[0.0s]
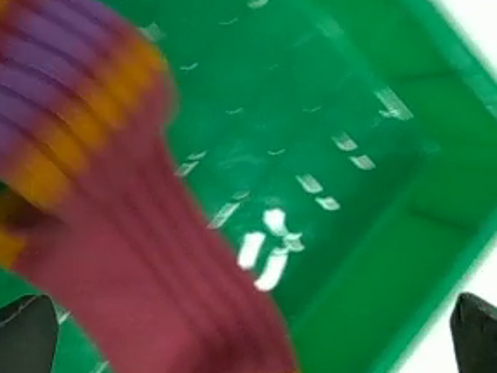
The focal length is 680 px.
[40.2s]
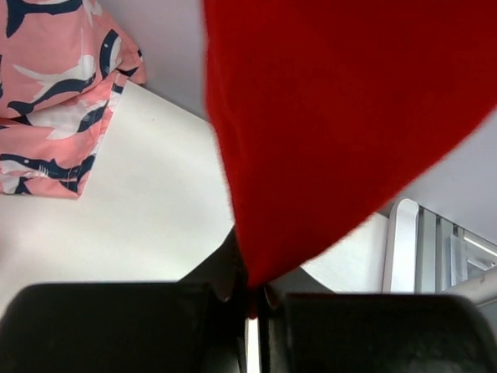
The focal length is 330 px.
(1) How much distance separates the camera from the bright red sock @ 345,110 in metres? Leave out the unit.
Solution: 0.081
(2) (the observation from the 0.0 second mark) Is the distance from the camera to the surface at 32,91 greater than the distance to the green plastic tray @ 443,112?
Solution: No.
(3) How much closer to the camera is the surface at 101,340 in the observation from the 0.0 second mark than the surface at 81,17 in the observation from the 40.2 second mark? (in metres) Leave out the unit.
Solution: 0.055
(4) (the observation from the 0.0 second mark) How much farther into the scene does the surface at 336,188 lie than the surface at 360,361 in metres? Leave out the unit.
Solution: 0.043
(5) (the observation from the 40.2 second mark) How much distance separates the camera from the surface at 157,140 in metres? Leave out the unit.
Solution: 0.422
